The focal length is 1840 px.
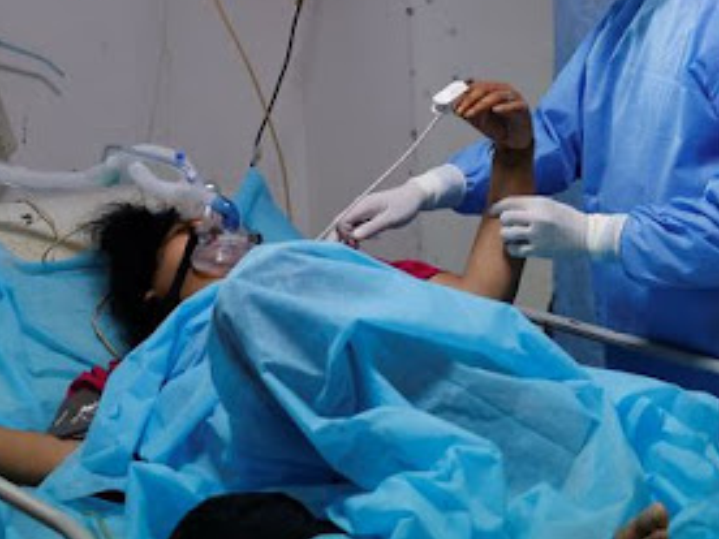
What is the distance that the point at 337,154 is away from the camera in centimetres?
411

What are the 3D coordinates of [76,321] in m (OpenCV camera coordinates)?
(-0.48, 0.09, 3.18)

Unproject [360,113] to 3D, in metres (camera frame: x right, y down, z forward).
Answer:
(0.00, -0.34, 4.02)

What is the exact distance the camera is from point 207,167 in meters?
4.03

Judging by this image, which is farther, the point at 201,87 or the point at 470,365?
the point at 201,87

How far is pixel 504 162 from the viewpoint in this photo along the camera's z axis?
3138 mm

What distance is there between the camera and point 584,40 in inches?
128

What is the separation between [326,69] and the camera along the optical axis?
408cm

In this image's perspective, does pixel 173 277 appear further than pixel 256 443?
Yes

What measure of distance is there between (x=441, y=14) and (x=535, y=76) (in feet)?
0.92

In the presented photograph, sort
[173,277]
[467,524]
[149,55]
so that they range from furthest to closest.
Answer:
[149,55], [173,277], [467,524]

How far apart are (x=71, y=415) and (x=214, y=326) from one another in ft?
1.98

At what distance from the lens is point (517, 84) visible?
4.00 metres

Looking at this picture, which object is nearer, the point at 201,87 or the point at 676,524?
the point at 676,524

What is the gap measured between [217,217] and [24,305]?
364 mm

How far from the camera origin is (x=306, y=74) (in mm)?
4126

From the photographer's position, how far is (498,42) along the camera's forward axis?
3.99m

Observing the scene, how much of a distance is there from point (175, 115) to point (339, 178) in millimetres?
400

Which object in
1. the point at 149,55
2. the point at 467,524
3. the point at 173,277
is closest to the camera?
the point at 467,524

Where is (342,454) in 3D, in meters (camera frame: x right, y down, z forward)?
(-0.02, 0.22, 2.19)

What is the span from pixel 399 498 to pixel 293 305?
12.6 inches

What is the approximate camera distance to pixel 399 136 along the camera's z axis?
3.95m

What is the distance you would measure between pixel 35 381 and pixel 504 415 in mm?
1066
